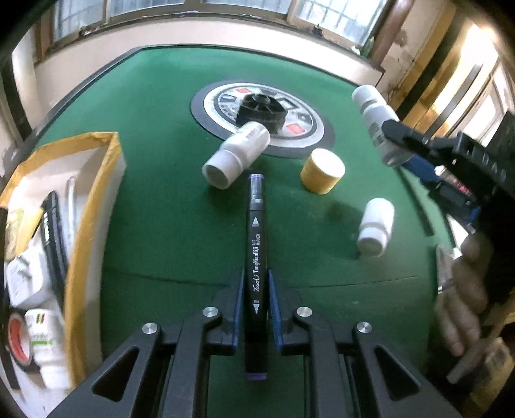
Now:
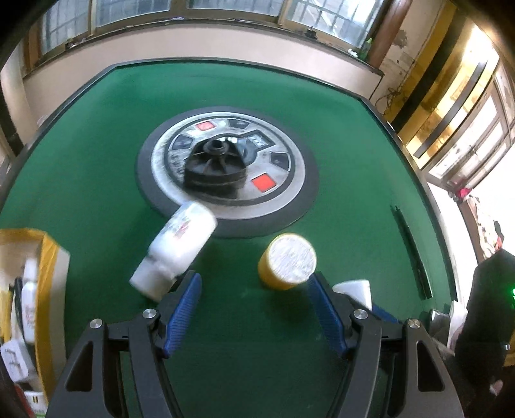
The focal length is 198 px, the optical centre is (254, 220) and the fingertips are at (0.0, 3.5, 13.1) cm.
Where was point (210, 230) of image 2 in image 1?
[266, 143]
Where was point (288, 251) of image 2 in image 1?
[325, 157]
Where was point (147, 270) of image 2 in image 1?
[221, 158]
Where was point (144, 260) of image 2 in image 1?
[216, 153]
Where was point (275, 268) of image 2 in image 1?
[317, 165]
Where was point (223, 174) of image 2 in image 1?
[270, 113]
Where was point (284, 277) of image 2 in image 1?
[326, 171]
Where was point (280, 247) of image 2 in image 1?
[320, 154]
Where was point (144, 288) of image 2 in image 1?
[220, 168]
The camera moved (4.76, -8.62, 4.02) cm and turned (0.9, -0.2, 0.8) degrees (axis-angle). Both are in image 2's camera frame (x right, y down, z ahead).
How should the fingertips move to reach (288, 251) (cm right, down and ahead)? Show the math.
In image 1: (325, 157)
Lens distortion: too large to triangulate
Depth: about 14.8 cm
Right of the camera = (x - centre x) * depth / focal length = (288 - 254) * 14.8 / 198 = 2.5 cm
Down from the camera = (y - centre y) * depth / focal length = (251 - 220) * 14.8 / 198 = 2.3 cm
Offset = (right, down, depth) - fingertips = (2.5, 2.3, 14.8) - (0.0, 3.5, 13.1) = (2.5, -1.2, 1.7) cm
Between the fingers? no
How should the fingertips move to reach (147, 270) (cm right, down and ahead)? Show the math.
In image 1: (221, 158)
Lens distortion: too large to triangulate
Depth: about 12.3 cm
Right of the camera: about -7.6 cm
Down from the camera: about 3.5 cm
Offset = (right, down, depth) - fingertips = (-7.6, 3.5, 12.3) - (0.0, 3.5, 13.1) = (-7.6, 0.0, -0.8) cm
Between the fingers? no
